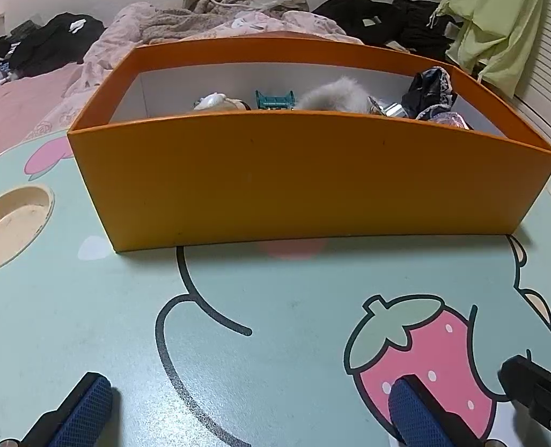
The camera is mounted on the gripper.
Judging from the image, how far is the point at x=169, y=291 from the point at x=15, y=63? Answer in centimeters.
Just about 130.9 centimeters.
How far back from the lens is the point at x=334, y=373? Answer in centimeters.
It's about 11.5 centimeters away.
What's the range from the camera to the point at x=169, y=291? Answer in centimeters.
It's 13.6 centimeters away.
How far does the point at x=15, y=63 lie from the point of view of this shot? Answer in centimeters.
About 83.6 centimeters.
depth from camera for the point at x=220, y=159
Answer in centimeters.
Roughly 12.5 centimeters.
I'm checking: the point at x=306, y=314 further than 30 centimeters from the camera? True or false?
False
